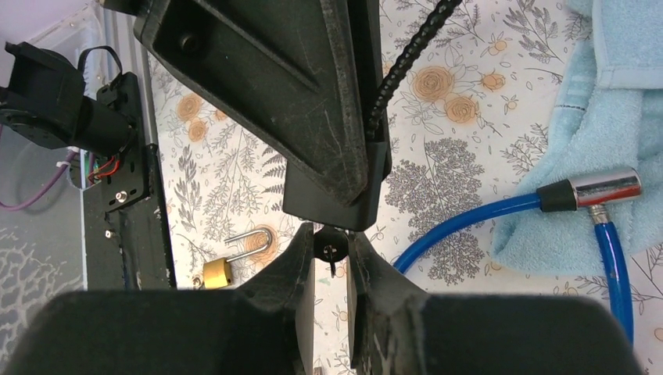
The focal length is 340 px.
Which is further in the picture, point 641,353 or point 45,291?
point 45,291

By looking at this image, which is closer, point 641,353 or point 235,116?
point 235,116

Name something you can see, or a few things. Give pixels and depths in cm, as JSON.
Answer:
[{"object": "light-blue towel", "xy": [618, 117], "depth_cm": 24.1}]

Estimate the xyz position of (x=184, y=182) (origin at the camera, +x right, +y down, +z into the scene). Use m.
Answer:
(-0.181, -0.011, 0.407)

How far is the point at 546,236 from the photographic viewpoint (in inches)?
10.04

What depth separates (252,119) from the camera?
0.110 meters

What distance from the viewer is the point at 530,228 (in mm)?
259

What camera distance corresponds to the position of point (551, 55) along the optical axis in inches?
11.96

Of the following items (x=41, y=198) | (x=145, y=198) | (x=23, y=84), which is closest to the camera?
(x=23, y=84)

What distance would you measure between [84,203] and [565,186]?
0.547 metres

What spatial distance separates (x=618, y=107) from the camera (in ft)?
0.790

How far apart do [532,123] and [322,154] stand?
0.263 m

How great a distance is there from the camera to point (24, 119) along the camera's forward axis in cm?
33.6

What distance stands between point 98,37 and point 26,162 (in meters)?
0.227

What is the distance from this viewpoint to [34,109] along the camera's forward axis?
0.332 metres

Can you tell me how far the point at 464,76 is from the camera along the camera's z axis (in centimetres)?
32.6

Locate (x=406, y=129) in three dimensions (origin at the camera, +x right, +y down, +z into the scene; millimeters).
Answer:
(70, -61, 332)

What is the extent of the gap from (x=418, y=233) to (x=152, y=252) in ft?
1.007
